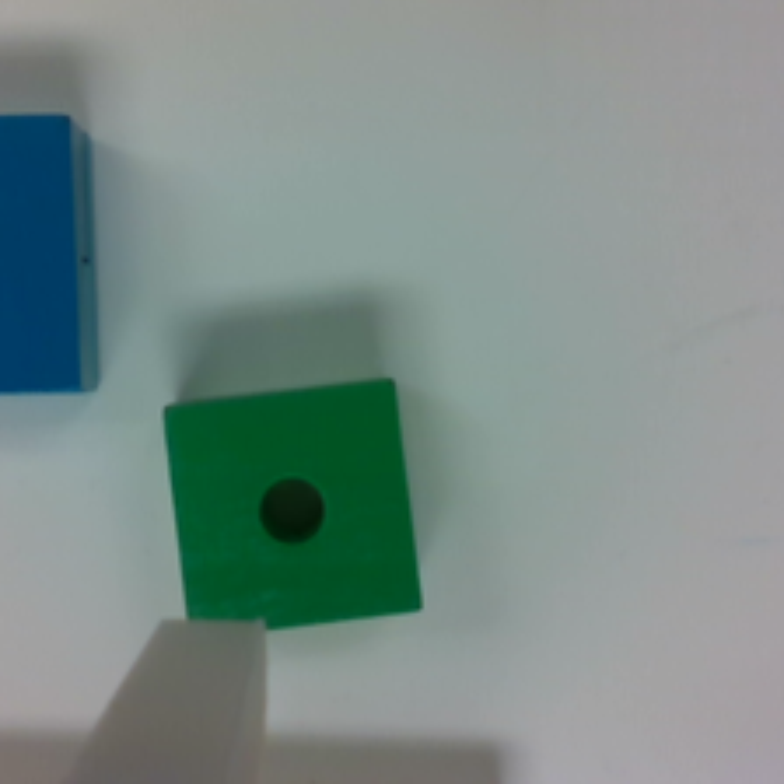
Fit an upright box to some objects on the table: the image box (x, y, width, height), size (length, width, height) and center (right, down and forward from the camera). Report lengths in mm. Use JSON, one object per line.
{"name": "green block", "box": [164, 382, 256, 244], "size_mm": [58, 57, 31], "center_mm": [-26, 28, 282]}

